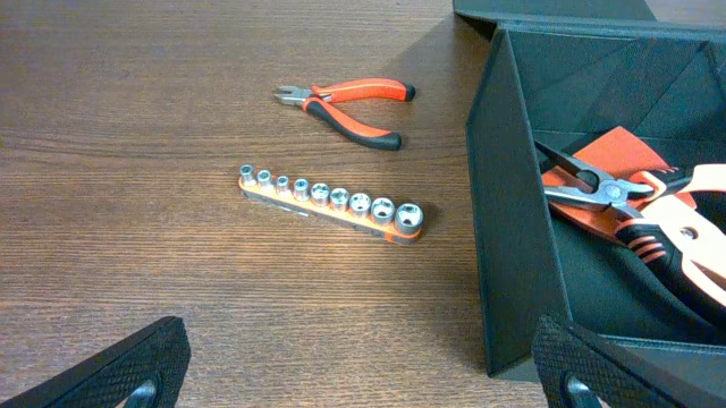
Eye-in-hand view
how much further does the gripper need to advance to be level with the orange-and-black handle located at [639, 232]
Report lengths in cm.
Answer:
Approx. 11 cm
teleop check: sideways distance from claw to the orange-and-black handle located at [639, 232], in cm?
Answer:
16 cm to the right
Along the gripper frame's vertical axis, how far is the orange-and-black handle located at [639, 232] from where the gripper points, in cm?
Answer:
3 cm down
